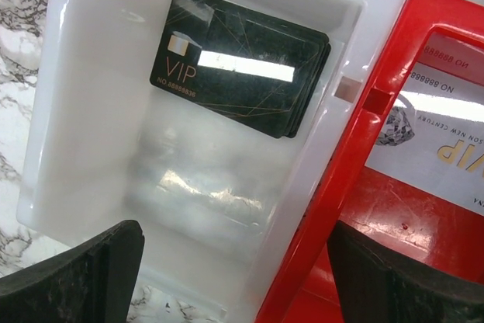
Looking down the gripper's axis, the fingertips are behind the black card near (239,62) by 88mm.
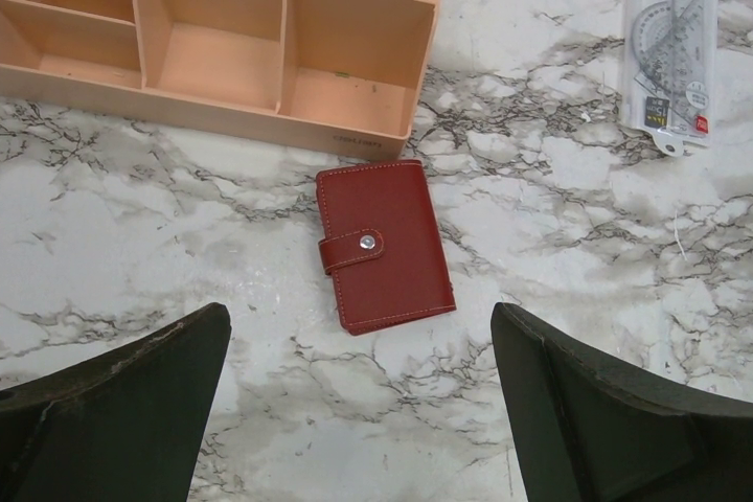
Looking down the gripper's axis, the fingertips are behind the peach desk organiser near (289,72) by 194mm.
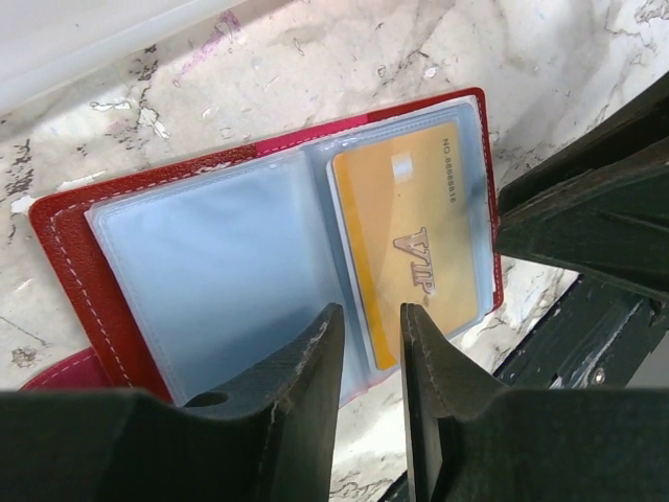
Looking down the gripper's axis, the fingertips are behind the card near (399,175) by 49mm.
